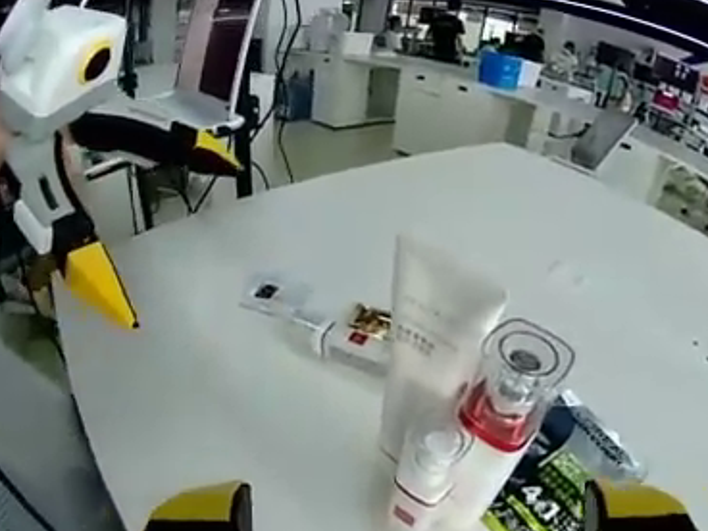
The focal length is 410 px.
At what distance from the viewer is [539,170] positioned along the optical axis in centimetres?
93.7

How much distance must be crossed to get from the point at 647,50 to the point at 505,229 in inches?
215.60

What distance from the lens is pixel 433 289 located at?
182 millimetres

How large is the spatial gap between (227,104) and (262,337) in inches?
15.69

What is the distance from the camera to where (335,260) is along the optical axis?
0.518 m

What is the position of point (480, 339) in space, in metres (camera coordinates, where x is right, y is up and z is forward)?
(0.056, -0.033, 0.172)

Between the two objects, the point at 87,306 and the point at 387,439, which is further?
the point at 87,306

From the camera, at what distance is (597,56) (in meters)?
4.114

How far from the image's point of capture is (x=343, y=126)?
367.0 cm

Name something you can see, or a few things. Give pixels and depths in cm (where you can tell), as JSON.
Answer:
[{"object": "small white bottle", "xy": [424, 483], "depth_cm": 17.5}, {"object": "red-collared clear bottle", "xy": [505, 403]}, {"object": "standing white tube", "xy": [431, 337], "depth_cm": 19.0}, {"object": "dark sachet", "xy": [545, 508], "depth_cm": 23.7}]

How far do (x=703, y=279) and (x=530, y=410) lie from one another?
0.685m

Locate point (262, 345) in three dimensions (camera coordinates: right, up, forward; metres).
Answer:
(-0.091, -0.076, 0.387)

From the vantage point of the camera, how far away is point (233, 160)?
29.4 centimetres

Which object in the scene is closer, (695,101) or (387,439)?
(387,439)

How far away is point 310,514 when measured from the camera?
9.63 inches

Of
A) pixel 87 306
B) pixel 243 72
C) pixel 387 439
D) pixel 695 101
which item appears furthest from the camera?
pixel 695 101

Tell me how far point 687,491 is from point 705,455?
60 millimetres

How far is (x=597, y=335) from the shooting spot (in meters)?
0.411
